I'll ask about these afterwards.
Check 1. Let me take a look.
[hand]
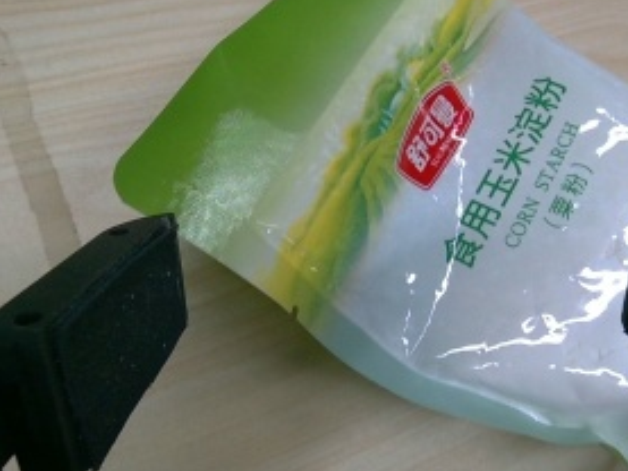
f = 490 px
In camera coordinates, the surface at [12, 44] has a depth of 16.7 cm.
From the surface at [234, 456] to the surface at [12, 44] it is 14.7 cm.
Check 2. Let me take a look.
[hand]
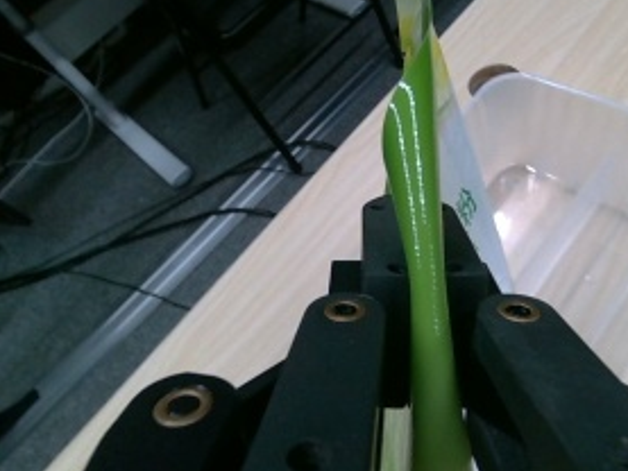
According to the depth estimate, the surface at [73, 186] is 157.3 cm from the camera.
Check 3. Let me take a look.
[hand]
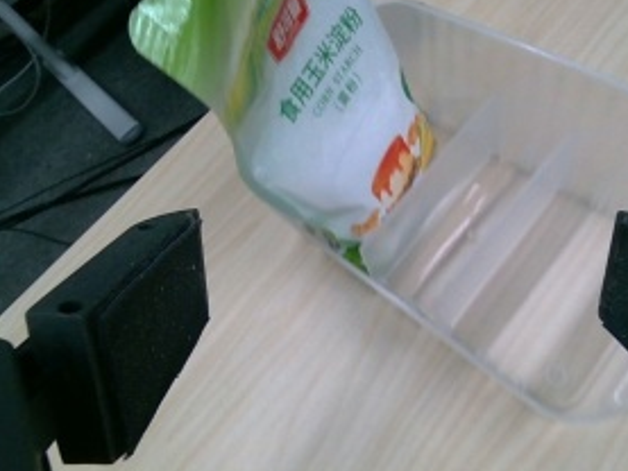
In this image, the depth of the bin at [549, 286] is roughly 27.8 cm.
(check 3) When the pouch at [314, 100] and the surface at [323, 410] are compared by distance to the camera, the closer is the pouch at [314, 100].
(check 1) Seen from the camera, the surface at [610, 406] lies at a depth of 13.2 cm.
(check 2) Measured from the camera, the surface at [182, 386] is 6.7 cm away.
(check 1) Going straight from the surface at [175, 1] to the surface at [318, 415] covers 15.0 cm.
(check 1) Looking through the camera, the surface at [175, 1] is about 18.0 cm away.
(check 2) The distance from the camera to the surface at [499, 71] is 44.5 cm.
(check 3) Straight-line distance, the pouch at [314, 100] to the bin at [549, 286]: 17.3 cm.
